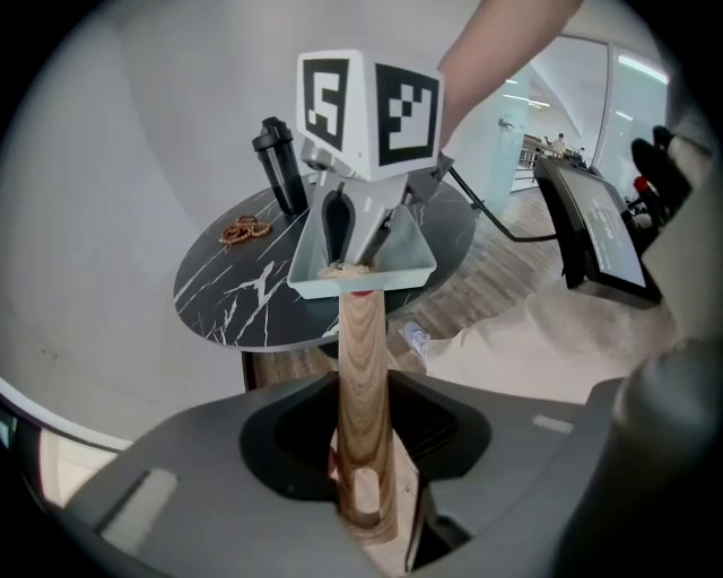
[request] What's the camera's distance to the spot at (497, 202)? Give it in inches. Digits only.
[reply] 56.6
[request] Please determine whether the spot at (207, 334) is closer to the camera than the spot at (409, 382). (yes/no)
[reply] no
[request] How far off is the spot at (497, 202) from the spot at (388, 409)? Give it in inches. Digits only.
[reply] 87.8
[request] Give me the direct distance from the spot at (207, 334) to the spot at (273, 342). Give it in inches. Digits only.
[reply] 4.6
[request] Which is nearer to the camera, would you say: the spot at (421, 222) or the spot at (388, 409)?
[reply] spot at (388, 409)
[request] Depth to the spot at (438, 314), please. Give it in inches. Digits only.
[reply] 32.9
[request] The spot at (273, 342) — depth? Give it in inches. Digits only.
[reply] 6.7
